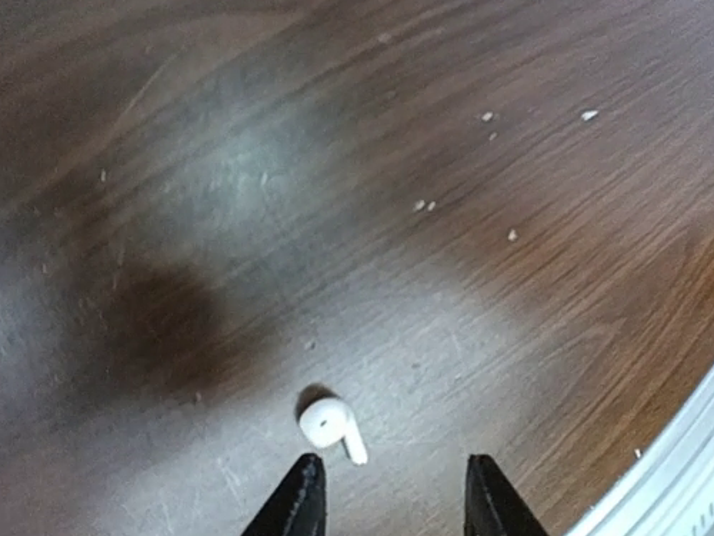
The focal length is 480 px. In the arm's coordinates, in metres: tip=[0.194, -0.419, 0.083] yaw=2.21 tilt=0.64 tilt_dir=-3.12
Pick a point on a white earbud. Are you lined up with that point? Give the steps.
White earbud: at (326, 423)
Going straight down, the gripper lands at: (314, 396)
Error right in the picture ≈ 0.004 m
Error up in the picture ≈ -0.010 m
Picture right, in the arm's axes = (cos(yaw), sin(yaw)) = (cos(2.21), sin(2.21)) = (-0.597, 0.803)
Picture up, in the arm's axes = (-sin(yaw), cos(yaw)) = (-0.803, -0.597)
Move = error right × picture right + error up × picture up = 0.004 × (-0.597, 0.803) + (-0.010) × (-0.803, -0.597) = (0.006, 0.009) m
Goal = tip + move = (0.194, -0.419) + (0.006, 0.009) = (0.200, -0.410) m
Distance to move = √(0.006² + 0.009²) = 0.011 m
Lined up (within 0.02 m)? 0.011 < 0.02, so yes
